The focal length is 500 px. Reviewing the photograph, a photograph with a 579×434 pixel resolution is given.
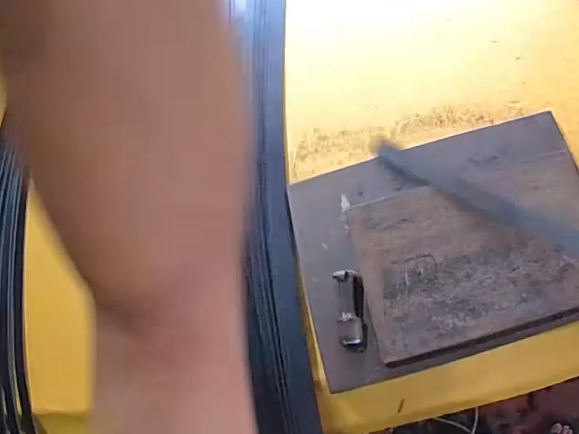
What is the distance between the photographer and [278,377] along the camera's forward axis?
0.61 metres

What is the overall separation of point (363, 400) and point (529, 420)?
895 millimetres

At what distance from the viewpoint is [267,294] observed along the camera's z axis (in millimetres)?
668

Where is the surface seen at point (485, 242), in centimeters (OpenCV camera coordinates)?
(24.2, 3.3, 58.9)

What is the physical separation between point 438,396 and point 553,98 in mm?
473

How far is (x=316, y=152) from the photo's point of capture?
0.75 meters

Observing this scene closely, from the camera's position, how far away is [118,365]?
0.17m

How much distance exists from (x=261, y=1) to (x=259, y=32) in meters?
0.09

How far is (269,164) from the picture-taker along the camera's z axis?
2.479ft

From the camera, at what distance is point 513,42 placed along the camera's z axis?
0.73m

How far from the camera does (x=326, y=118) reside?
2.535ft

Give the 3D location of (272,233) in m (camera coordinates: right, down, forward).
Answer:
(-0.024, 0.022, 0.705)

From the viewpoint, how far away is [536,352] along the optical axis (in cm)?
54.4

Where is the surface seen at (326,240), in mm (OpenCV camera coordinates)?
(50, 32, 672)

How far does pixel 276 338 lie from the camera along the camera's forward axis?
0.64 metres
